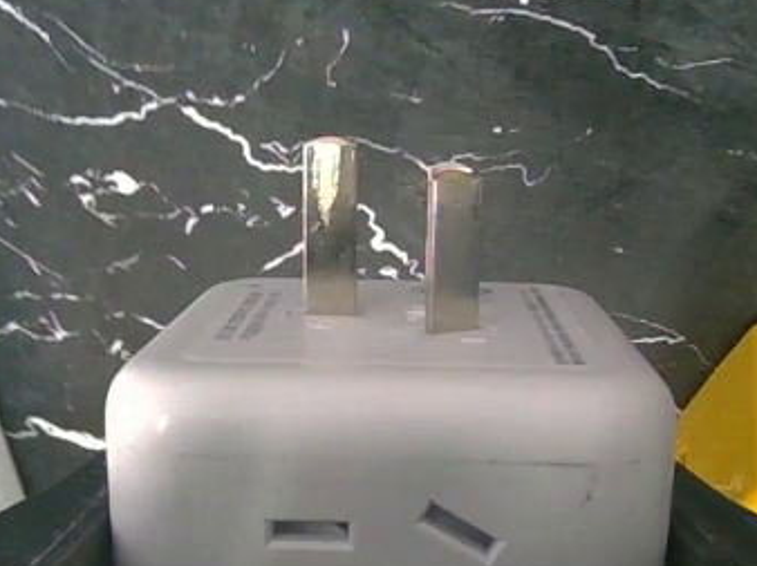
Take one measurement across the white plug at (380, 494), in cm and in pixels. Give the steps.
True span ~ 5.7 cm
Opposite edges: (110, 494), (668, 494)
Span in the image = 668 - 110 = 558 px
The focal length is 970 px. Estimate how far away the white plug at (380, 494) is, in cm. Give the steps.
Distance from the camera = focal length * true span / span in the image = 970 * 5.7 / 558 = 9.9 cm
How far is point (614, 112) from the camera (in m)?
0.20
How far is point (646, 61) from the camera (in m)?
0.19
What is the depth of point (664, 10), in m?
0.18
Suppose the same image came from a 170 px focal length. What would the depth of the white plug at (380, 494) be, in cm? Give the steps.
Distance from the camera = focal length * true span / span in the image = 170 * 5.7 / 558 = 1.7 cm
